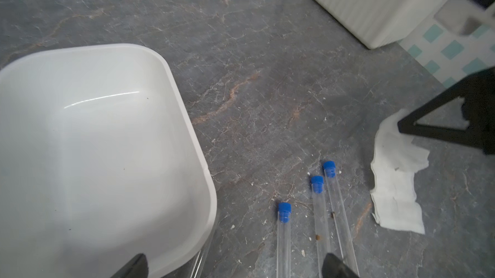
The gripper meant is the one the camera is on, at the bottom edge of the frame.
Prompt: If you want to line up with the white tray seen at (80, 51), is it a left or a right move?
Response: Left.

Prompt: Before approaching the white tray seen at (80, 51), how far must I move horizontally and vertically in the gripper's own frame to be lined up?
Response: Left: 16.9 centimetres, up: 9.7 centimetres.

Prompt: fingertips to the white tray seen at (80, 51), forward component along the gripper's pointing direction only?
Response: 17.1 centimetres.

